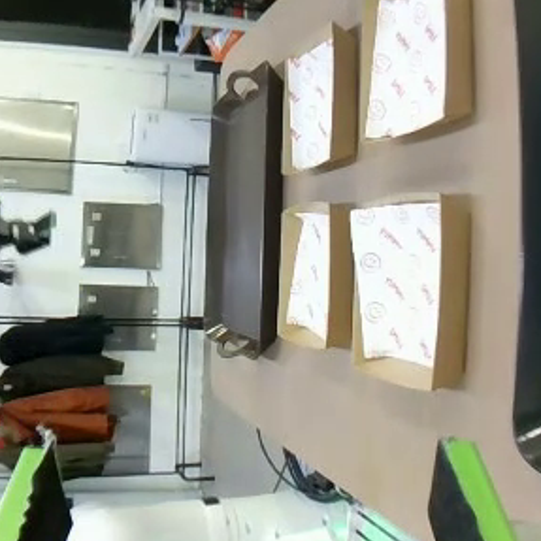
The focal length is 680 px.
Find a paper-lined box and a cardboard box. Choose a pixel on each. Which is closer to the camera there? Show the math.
Paper-lined box: pixel (408, 238), depth ~ 52.3 cm
Cardboard box: pixel (291, 223), depth ~ 78.9 cm
Depths: 52.3 < 78.9
Answer: paper-lined box
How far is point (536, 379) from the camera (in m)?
0.38
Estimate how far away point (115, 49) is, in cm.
429.1
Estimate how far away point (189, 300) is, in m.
4.35
